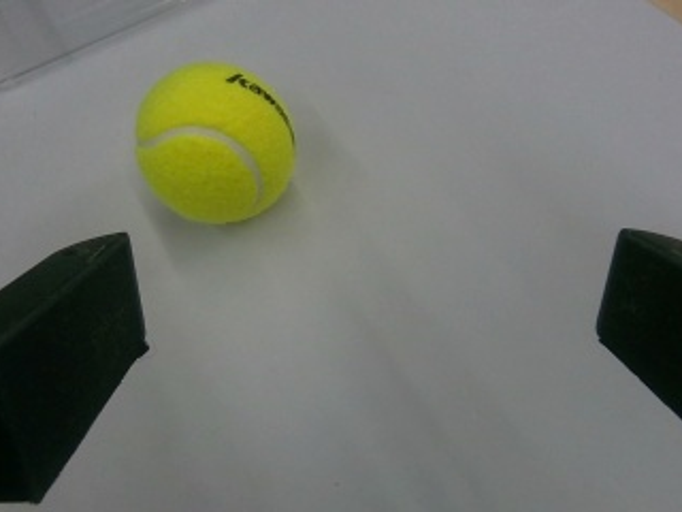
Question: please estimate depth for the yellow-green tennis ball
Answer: 16.8 centimetres

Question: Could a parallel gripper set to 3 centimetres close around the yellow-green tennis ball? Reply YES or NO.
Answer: NO

